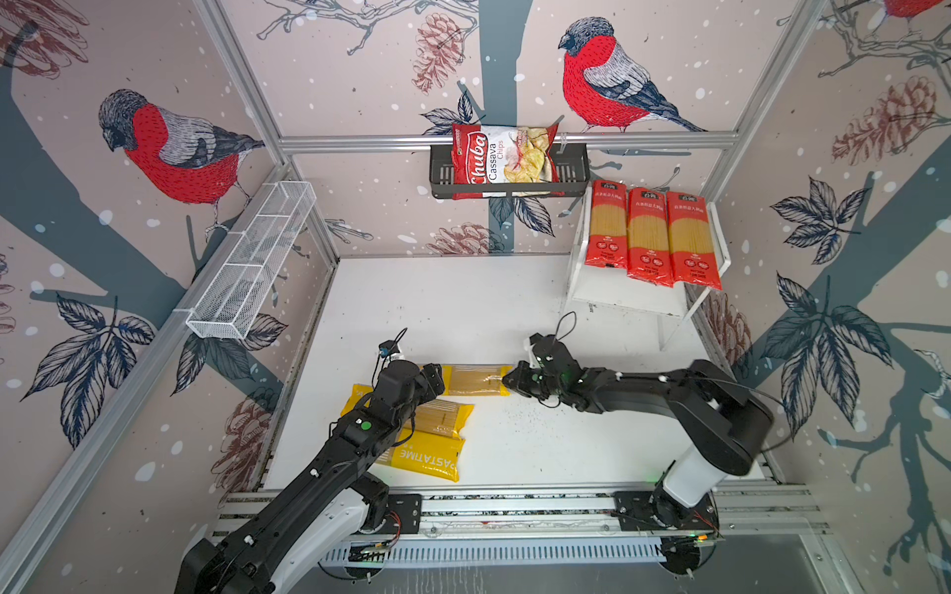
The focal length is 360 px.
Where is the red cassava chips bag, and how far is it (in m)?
(480, 153), 0.885 m
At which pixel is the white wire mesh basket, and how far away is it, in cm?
(223, 309), 70.7 cm
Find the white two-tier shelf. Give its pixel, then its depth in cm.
(673, 305), 90.1 cm
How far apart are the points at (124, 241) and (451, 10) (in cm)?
74.2
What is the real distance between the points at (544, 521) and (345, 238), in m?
1.007
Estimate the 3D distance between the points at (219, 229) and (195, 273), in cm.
11.9
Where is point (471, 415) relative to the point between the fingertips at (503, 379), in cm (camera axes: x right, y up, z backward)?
-7.9, -8.1, 1.7
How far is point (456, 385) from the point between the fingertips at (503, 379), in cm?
11.9
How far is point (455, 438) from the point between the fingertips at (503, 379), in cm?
17.6
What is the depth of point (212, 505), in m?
0.748
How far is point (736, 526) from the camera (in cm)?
72.9
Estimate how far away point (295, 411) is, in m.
0.905
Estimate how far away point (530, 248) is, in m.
1.261
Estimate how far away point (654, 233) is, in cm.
77.5
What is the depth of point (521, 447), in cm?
84.1
